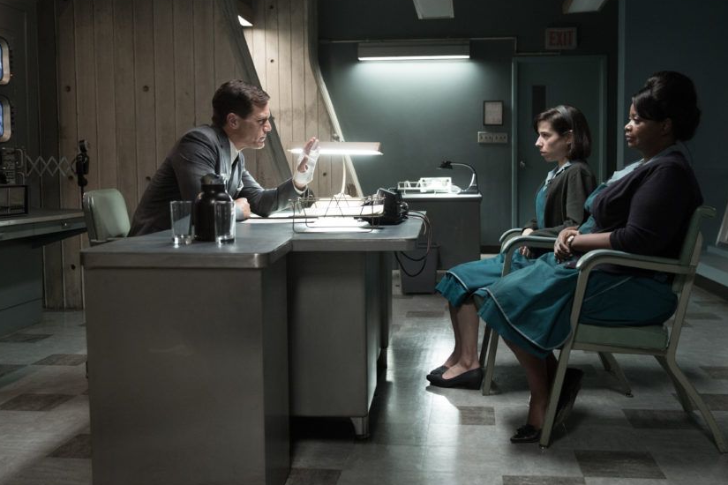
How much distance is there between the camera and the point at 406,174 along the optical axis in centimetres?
918

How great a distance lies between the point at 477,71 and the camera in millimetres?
8964

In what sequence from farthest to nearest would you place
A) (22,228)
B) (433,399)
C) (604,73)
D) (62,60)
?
(604,73) > (62,60) > (22,228) > (433,399)

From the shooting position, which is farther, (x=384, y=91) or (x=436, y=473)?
(x=384, y=91)

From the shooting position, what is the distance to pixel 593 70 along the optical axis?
29.0ft

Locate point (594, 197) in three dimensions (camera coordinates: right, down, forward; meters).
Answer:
(0.91, -0.18, 3.02)

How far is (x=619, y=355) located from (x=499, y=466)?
1.87 meters

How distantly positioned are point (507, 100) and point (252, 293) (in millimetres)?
7280

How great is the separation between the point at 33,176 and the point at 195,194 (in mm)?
2899

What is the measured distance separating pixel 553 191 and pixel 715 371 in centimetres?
132

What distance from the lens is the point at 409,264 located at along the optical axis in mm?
6478

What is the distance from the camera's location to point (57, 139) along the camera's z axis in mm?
5548

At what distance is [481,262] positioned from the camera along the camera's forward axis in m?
3.60

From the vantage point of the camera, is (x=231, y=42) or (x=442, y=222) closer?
(x=231, y=42)

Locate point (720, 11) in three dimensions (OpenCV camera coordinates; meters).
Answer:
(3.26, -2.12, 6.93)

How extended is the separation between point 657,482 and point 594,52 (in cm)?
718

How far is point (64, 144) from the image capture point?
5552 millimetres

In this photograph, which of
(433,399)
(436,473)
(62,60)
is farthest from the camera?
(62,60)

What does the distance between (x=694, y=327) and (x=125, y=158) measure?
13.4 feet

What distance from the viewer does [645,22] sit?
23.2 feet

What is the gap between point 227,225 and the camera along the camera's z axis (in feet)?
8.00

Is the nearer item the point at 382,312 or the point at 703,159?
the point at 382,312

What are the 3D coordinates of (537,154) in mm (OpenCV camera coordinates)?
(2067, -1044, 9035)
